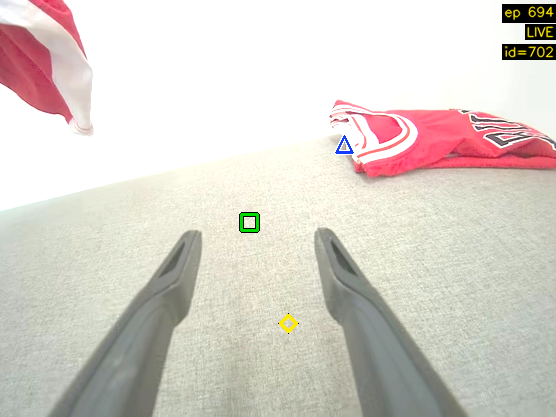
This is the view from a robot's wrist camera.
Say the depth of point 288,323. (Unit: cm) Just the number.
16.7
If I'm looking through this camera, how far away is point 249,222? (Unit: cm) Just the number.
25.5
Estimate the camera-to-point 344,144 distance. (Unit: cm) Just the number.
39.0
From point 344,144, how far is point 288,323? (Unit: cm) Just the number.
28.4
